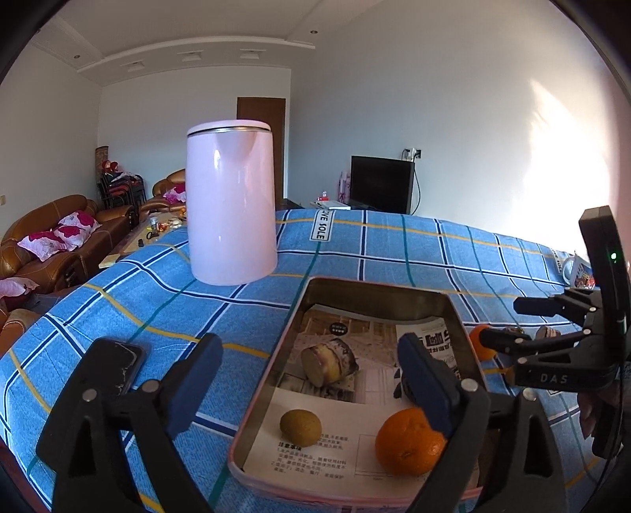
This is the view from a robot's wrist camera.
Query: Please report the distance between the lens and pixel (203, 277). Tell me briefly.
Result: Maybe 31.4 centimetres.
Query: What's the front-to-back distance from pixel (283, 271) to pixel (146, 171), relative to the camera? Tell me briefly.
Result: Estimated 274.4 centimetres.
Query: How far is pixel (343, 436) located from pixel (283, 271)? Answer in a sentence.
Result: I'd say 25.8 centimetres.
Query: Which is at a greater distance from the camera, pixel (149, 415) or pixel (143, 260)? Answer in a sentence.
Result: That would be pixel (143, 260).
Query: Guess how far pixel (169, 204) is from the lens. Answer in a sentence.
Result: I'd estimate 274.7 centimetres.
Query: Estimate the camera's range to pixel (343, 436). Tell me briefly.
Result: Approximately 13.5 centimetres.
